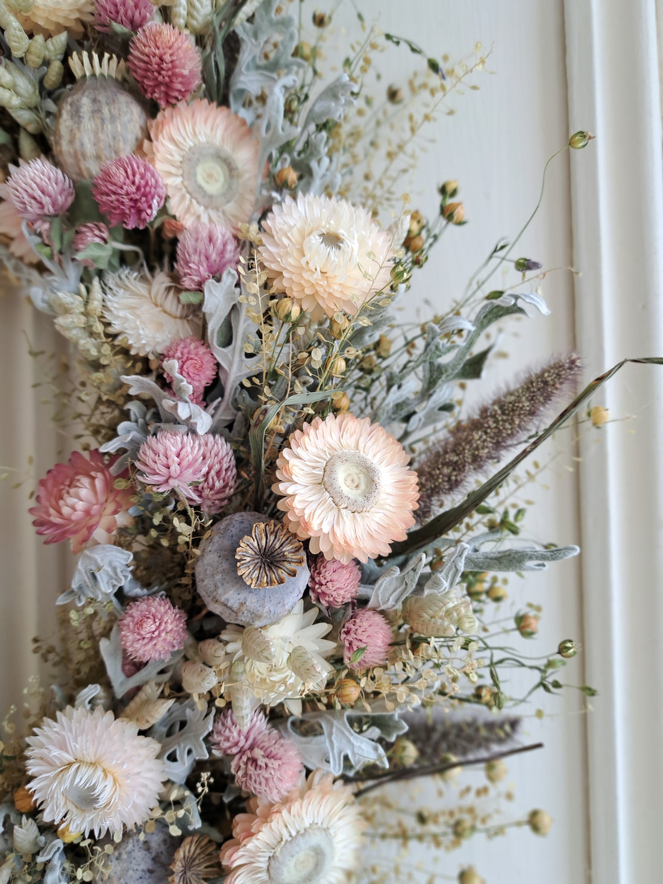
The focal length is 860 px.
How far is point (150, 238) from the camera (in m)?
0.322
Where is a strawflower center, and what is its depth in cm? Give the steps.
Position in the image: (352, 481)
Edge pixels: (336, 452), (369, 508)
Size in pixels = √((369 - 336)² + (508 - 452)²) = 65 px
True size ≈ 2.0 cm
Depth = focal length · true size / size in pixels = 860 · 2.0 / 65 = 26.5 cm
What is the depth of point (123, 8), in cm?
28.8
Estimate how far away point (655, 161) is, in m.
0.341
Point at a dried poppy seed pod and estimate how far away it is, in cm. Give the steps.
Position in the image: (96, 119)
Edge pixels: (79, 181), (107, 56)
Size in pixels = √((107 - 79)² + (181 - 56)²) = 128 px
True size ≈ 4.4 cm
Depth = focal length · true size / size in pixels = 860 · 4.4 / 128 = 29.6 cm
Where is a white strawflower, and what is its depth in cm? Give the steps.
Position in the image: (93, 772)
Edge pixels: (28, 742), (157, 798)
Size in pixels = √((157 - 28)² + (798 - 742)²) = 141 px
True size ≈ 4.5 cm
Depth = focal length · true size / size in pixels = 860 · 4.5 / 141 = 27.4 cm
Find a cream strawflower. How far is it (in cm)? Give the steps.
Position in the image: (346, 487)
Edge pixels: (304, 425), (387, 554)
Size in pixels = √((387 - 304)² + (554 - 425)²) = 153 px
True size ≈ 4.8 cm
Depth = focal length · true size / size in pixels = 860 · 4.8 / 153 = 27.0 cm
